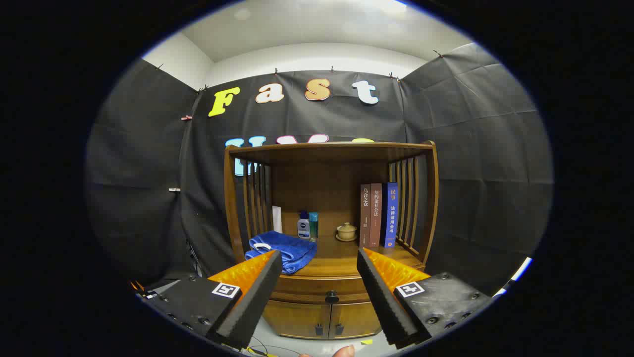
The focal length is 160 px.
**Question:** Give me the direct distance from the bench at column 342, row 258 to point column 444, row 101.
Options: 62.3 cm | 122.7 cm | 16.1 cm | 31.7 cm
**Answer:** 122.7 cm

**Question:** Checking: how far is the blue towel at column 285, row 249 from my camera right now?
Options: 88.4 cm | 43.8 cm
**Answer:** 43.8 cm

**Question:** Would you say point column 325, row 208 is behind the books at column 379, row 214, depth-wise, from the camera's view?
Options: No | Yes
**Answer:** Yes

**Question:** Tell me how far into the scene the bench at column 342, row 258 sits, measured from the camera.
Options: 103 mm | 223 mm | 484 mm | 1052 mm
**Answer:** 484 mm

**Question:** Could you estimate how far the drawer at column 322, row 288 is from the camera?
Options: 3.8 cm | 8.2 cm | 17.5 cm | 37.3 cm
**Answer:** 37.3 cm

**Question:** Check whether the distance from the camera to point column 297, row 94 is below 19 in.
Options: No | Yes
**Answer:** No

